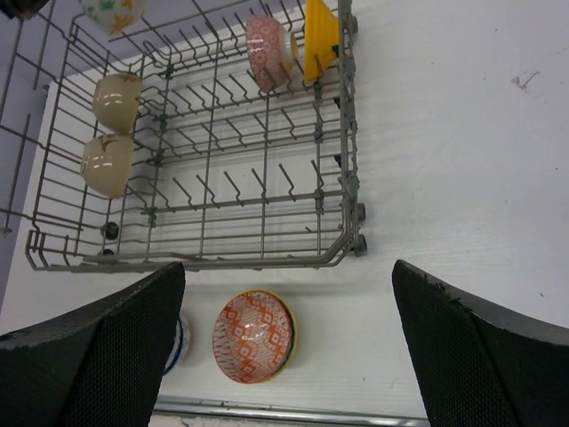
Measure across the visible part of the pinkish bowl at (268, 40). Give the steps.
True size ≈ 7.6 cm
Edges: (248, 55), (297, 49)
Apparent size = √((297 − 248)² + (55 − 49)²) = 49 px
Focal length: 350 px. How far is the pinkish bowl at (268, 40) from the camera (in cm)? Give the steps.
Distance from the camera = focal length × true size ÷ apparent size = 350 × 7.6 ÷ 49 = 54.3 cm
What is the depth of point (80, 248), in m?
0.685
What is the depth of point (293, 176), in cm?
55.9
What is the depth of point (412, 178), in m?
0.507
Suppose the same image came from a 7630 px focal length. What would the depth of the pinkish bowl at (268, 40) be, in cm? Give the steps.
Distance from the camera = focal length × true size ÷ apparent size = 7630 × 7.6 ÷ 49 = 1183.4 cm
